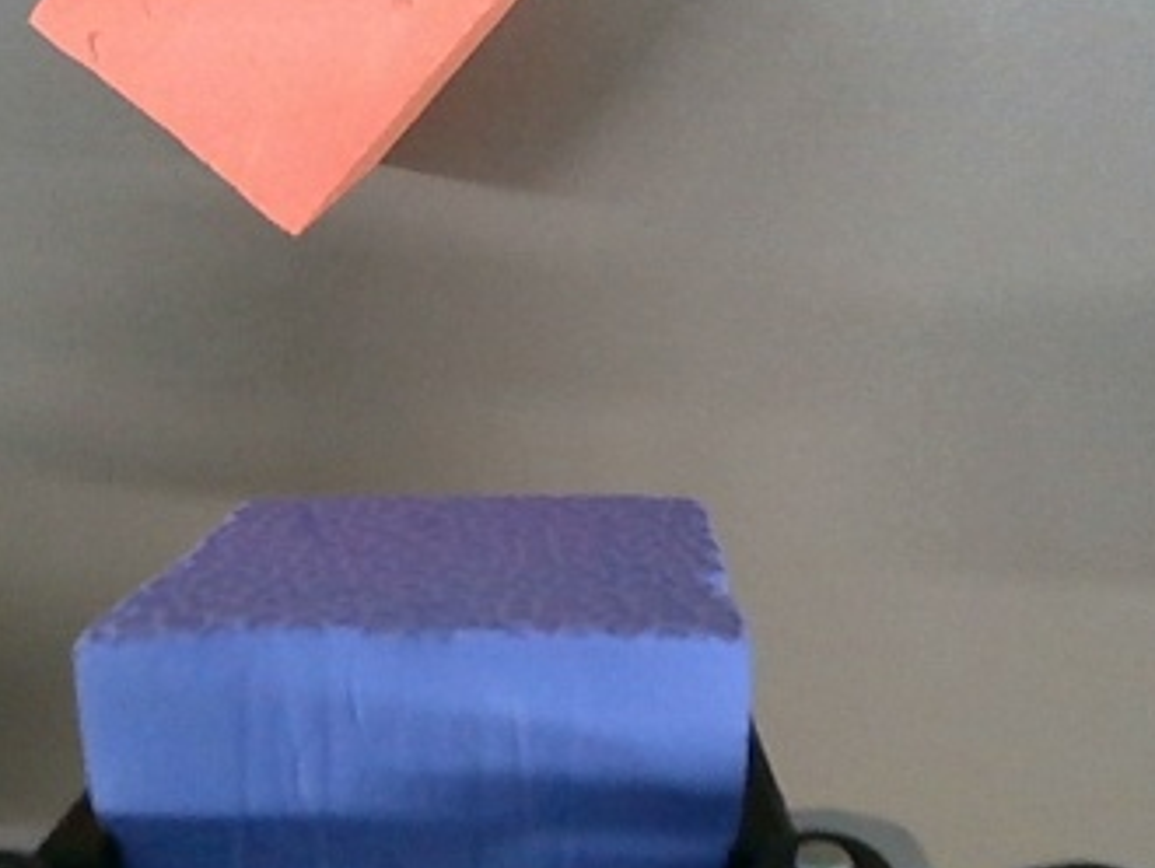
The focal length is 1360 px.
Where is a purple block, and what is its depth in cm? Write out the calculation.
Pixel: (418, 743)
Endpoints: (92, 785), (740, 785)
Size in the image = 740 - 92 = 648 px
Actual size ≈ 5.8 cm
Distance = focal length * actual size / size in the image = 1360 * 5.8 / 648 = 12.2 cm
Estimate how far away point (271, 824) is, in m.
0.119
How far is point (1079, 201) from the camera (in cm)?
28.2
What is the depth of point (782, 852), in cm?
11.5
